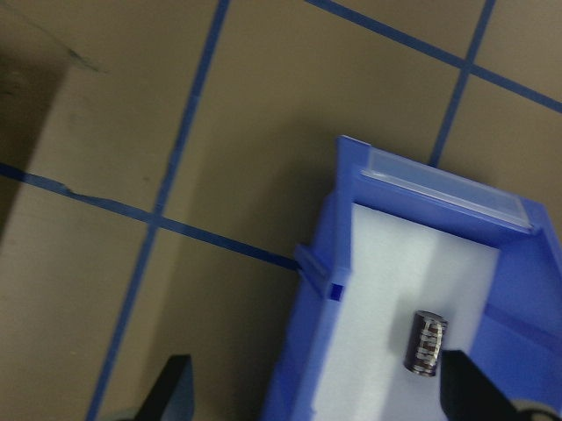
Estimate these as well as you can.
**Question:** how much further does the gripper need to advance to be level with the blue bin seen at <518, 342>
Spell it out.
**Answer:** Eighteen centimetres.

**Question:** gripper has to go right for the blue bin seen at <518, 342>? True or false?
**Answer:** True.

